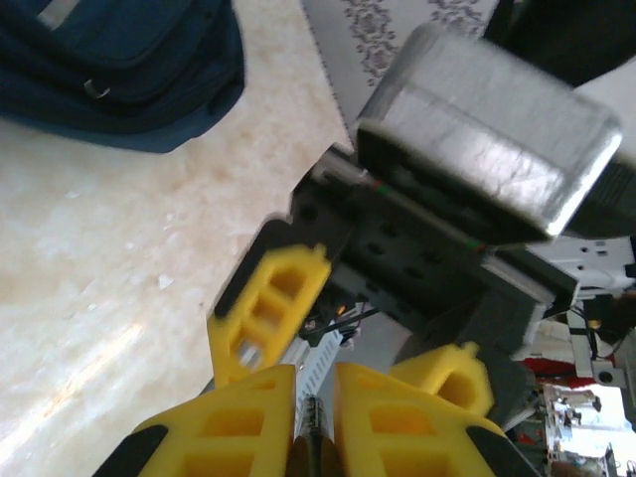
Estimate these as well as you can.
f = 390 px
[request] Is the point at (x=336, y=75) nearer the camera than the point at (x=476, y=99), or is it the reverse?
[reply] point at (x=476, y=99)
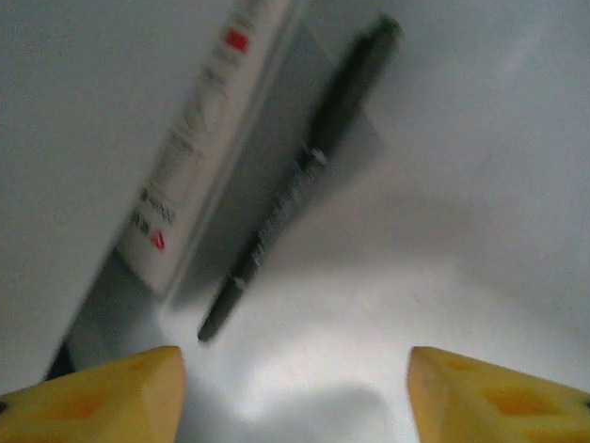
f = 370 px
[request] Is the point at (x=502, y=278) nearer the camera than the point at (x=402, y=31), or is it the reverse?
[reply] point at (x=502, y=278)
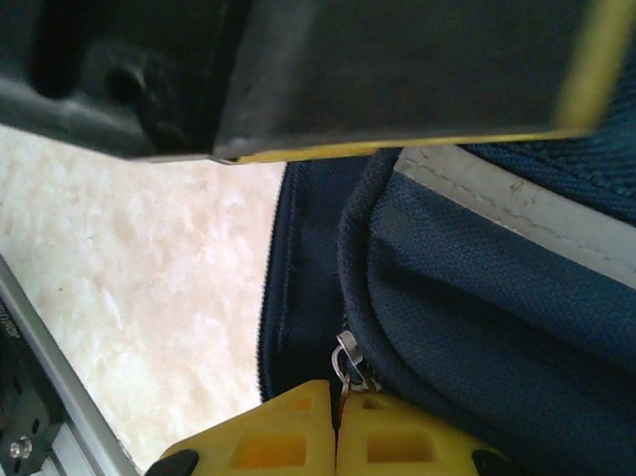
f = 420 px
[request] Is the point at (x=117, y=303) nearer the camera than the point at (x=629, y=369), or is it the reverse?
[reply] point at (x=629, y=369)
